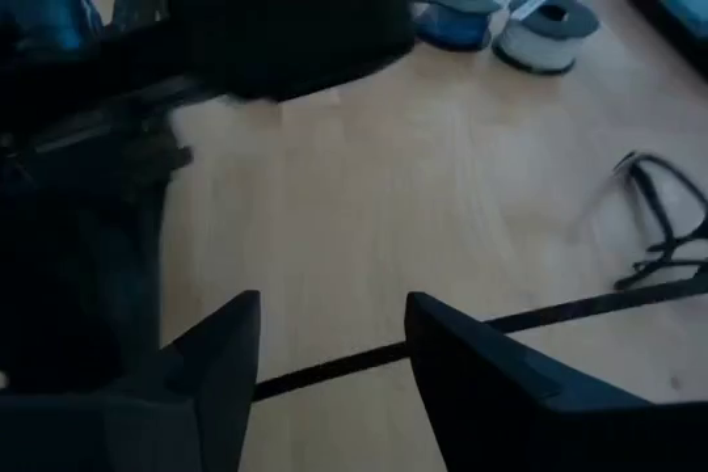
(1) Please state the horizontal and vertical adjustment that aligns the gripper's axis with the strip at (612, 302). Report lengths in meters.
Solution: Right by 0.16 meters; down by 0.05 meters.
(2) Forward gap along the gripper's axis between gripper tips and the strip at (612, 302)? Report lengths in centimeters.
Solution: 10 centimeters.
